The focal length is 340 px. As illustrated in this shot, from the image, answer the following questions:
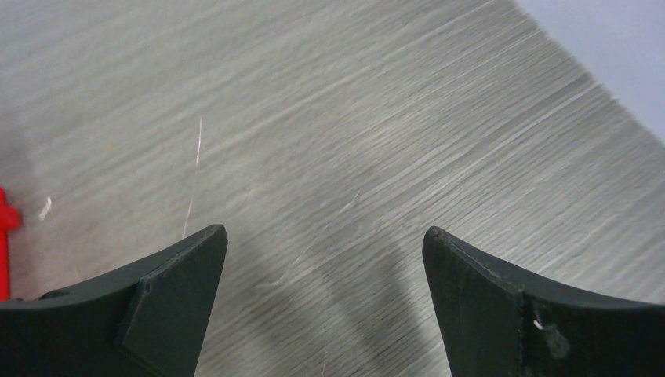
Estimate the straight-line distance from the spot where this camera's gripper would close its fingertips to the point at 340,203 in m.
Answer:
0.046

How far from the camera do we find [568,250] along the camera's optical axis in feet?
0.602

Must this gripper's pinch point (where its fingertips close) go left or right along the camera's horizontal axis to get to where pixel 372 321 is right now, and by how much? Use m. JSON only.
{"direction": "right", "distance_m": 0.025}

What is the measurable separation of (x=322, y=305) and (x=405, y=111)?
0.126 meters

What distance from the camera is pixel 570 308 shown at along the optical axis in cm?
6.0

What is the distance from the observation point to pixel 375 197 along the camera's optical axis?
19.4 centimetres

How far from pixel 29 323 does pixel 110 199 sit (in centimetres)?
16.2

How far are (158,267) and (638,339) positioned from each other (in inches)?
4.12

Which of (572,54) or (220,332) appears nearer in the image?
(220,332)

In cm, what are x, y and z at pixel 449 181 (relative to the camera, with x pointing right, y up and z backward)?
(7.1, 0.7, -19.7)

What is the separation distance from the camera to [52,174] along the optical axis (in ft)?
0.654

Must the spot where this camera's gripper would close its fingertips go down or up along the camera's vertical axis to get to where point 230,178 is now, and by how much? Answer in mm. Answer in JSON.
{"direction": "up", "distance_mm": 26}

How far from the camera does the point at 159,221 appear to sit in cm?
18.9

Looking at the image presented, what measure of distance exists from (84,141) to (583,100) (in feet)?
1.033

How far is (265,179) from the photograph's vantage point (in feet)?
0.648

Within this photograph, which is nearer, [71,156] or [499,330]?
[499,330]

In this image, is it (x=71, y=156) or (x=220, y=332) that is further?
(x=71, y=156)

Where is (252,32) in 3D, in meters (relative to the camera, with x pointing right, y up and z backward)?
(-0.052, 0.111, -0.235)

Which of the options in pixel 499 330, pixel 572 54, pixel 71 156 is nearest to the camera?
pixel 499 330

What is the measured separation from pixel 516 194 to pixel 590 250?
1.88 inches

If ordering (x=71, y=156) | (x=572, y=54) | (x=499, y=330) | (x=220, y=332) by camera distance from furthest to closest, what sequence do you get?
(x=572, y=54)
(x=71, y=156)
(x=220, y=332)
(x=499, y=330)

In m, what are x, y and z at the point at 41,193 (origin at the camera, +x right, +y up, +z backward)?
(-0.167, 0.000, -0.195)

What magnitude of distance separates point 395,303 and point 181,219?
0.125 m

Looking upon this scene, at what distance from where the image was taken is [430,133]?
8.16 inches

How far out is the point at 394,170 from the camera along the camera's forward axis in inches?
7.85

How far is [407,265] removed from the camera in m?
0.181

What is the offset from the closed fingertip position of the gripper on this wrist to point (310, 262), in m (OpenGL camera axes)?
(-0.006, -0.019, -0.032)
